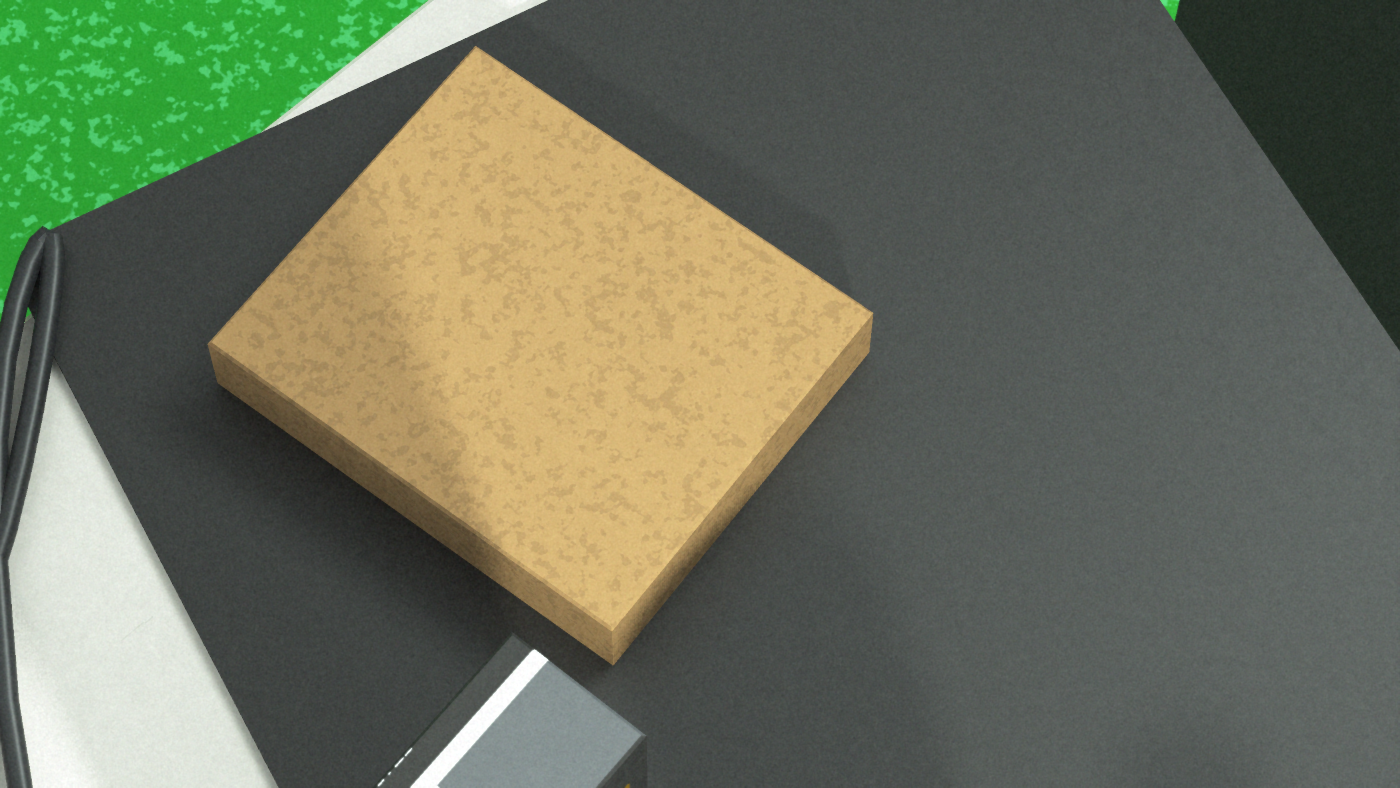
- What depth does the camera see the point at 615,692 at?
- Roughly 1007 mm from the viewpoint.
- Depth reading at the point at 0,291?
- The camera is 1804 mm from the point at 0,291.
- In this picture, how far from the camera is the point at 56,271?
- Roughly 1051 mm.
